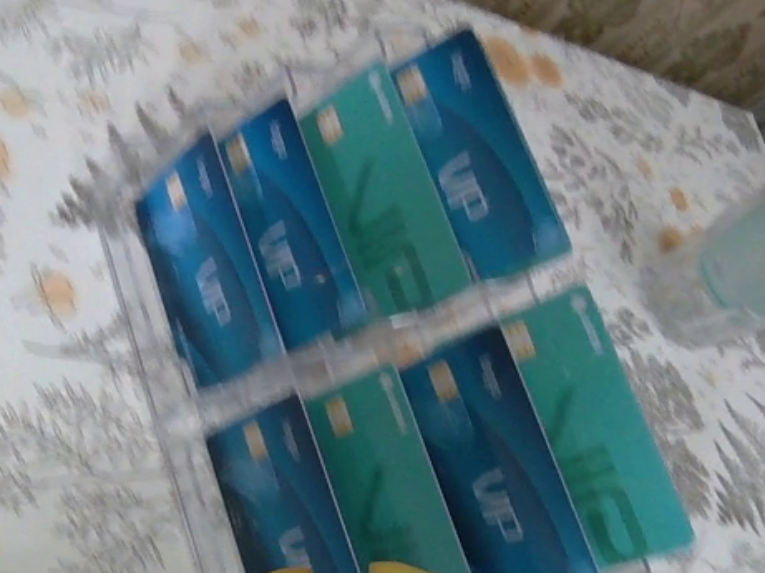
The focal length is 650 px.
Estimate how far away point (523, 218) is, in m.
0.211
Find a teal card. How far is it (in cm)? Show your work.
Position in the image: (629, 507)
Edges: (546, 302), (648, 556)
Size in pixels = √((648 - 546)² + (556 - 302)²) = 274 px
Real size ≈ 8.3 cm
Depth = focal length · real size / size in pixels = 650 · 8.3 / 274 = 19.7 cm
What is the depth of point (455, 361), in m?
0.210
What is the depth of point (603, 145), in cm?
46.0
